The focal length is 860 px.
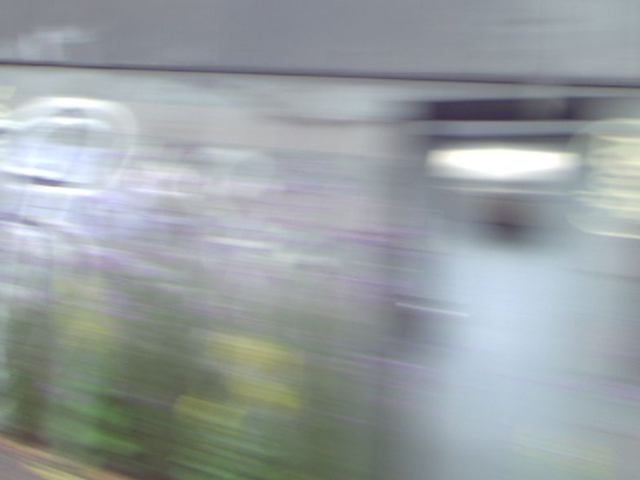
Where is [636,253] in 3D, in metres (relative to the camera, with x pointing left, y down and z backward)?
(-1.34, 0.06, -3.62)

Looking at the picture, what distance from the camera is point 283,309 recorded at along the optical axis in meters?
4.40

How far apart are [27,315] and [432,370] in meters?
2.50

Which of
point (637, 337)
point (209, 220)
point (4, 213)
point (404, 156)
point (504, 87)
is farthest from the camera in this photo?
point (4, 213)

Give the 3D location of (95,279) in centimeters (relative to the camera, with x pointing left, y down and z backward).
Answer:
(124, 21, -480)

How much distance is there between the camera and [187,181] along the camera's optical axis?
16.3ft

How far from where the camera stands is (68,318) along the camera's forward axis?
5204 millimetres

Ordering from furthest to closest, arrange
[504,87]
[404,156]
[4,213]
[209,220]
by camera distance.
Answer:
1. [4,213]
2. [209,220]
3. [404,156]
4. [504,87]

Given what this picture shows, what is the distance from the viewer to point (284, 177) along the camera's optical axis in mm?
4608

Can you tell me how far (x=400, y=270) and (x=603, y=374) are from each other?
1.16 meters

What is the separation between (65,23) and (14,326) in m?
1.89

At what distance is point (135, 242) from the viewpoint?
15.7 ft

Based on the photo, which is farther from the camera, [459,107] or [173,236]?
[173,236]

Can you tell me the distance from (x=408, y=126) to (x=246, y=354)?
1.38 meters

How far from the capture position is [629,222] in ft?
12.0

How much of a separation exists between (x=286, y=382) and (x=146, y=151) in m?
1.69

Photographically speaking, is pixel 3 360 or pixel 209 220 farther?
pixel 3 360

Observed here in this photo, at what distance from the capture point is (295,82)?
15.3 feet

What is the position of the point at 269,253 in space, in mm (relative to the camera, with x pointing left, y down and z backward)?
(263, 72, -4506)

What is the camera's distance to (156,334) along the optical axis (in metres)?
4.74

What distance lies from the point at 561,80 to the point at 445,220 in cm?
93

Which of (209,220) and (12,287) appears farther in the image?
(12,287)

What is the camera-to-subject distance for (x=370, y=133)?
438 cm
